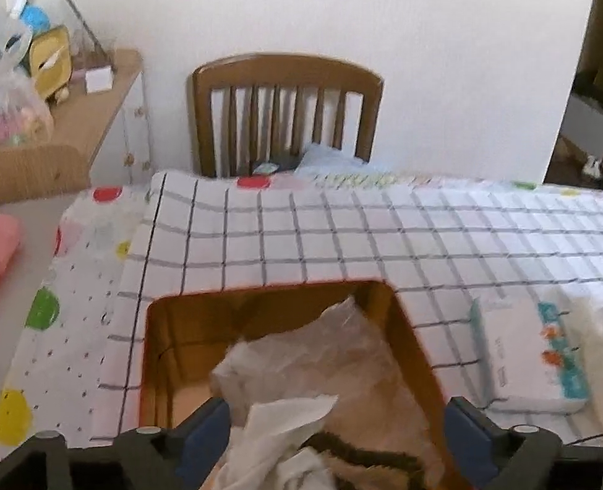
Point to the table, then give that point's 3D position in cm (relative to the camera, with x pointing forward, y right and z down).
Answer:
[404,228], at (50.7, 11.4, -1.9)

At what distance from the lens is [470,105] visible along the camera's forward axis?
4.148 feet

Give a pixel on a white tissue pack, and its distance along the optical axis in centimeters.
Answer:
(525, 359), 33.1 centimeters

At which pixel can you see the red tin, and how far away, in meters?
(275, 290), 0.331 meters

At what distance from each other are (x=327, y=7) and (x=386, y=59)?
21.5cm

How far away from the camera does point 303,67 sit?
3.370 ft

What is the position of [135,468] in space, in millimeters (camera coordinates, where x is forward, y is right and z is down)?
(80, -34, 43)

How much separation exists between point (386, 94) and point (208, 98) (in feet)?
1.572

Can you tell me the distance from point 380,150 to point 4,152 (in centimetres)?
101.9

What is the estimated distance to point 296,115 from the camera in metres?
1.123

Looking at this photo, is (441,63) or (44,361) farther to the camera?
(441,63)

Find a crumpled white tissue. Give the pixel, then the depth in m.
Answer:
(275, 439), 0.225 m

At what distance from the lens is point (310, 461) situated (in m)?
0.220

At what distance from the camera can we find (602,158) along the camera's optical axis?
7.974 feet

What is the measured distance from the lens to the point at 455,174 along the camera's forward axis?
1.400 meters

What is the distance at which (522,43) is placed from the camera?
1.161 metres

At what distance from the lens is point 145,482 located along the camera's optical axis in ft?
0.242

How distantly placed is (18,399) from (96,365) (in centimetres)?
7.4

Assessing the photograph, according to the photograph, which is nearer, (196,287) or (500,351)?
(500,351)

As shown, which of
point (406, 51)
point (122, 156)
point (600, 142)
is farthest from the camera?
point (600, 142)

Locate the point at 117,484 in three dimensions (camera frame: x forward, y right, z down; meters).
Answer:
(0.085, -0.041, 0.050)
